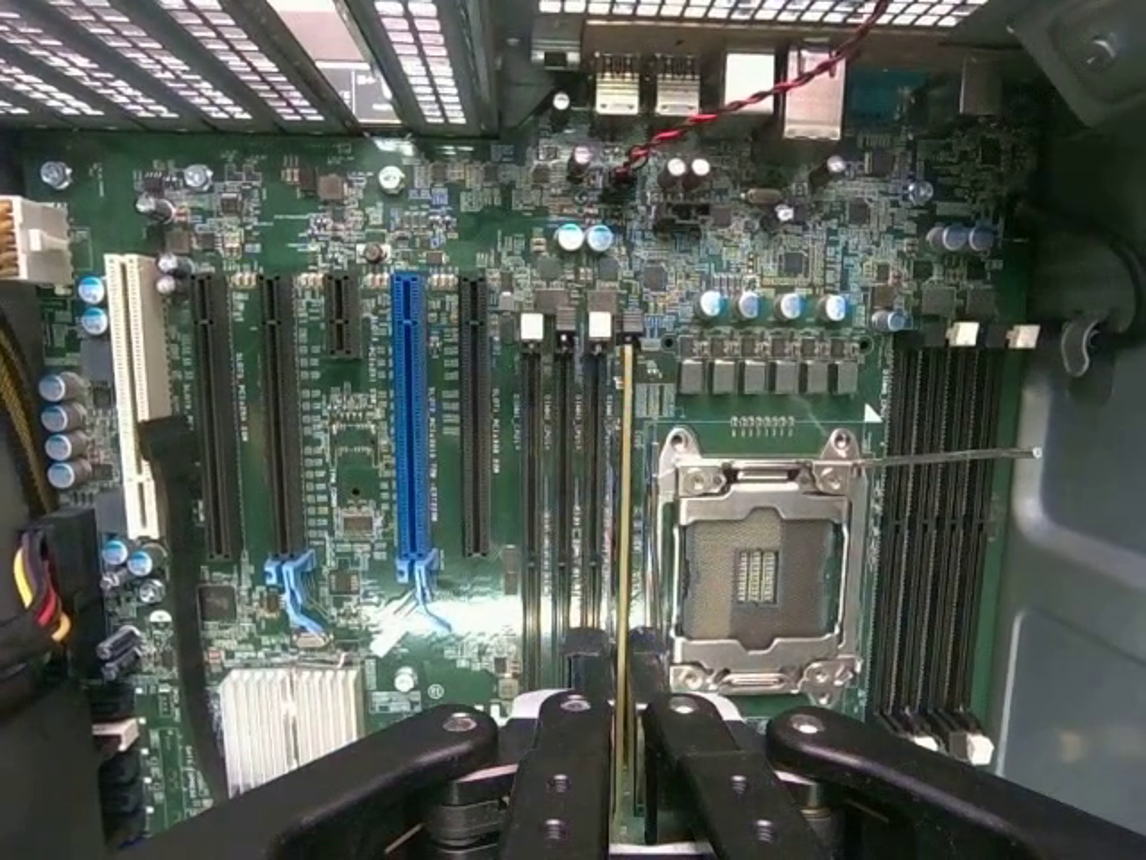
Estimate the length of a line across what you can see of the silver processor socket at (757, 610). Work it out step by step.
Physical size ≈ 8.5 cm
Edges: (754, 693), (763, 458)
Apparent size = sqrt((763 - 754)^2 + (693 - 458)^2) = 235 px
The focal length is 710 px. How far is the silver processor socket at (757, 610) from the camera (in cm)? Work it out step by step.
Distance from the camera = focal length * physical size / apparent size = 710 * 8.5 / 235 = 25.7 cm
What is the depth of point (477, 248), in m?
0.227
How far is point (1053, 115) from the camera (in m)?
0.228
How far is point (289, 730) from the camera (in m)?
0.239
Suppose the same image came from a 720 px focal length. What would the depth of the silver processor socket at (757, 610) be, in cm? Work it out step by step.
Distance from the camera = focal length * physical size / apparent size = 720 * 8.5 / 235 = 26.0 cm
